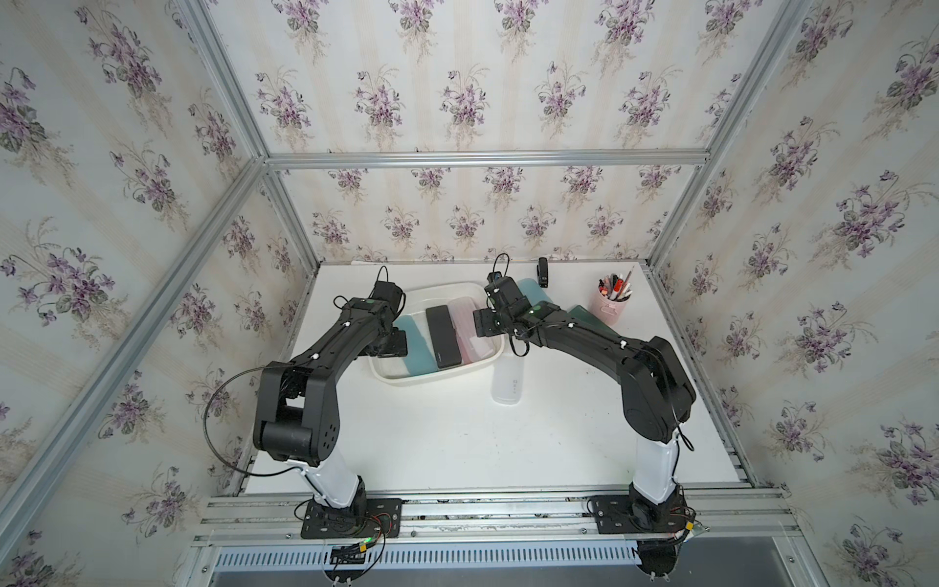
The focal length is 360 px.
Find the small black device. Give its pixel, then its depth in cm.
(543, 269), 118.4 cm
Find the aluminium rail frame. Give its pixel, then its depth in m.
(741, 538), 0.761 m
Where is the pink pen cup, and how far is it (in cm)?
(614, 291), 101.1 cm
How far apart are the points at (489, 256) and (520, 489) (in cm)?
73.6
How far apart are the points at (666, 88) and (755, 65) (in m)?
0.178
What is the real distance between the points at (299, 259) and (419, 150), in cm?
55.7
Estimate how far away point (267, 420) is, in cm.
46.8
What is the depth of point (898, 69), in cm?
57.8
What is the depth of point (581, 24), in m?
0.775
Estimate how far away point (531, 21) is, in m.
0.767
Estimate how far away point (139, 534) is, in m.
0.614
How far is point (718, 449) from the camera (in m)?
0.854
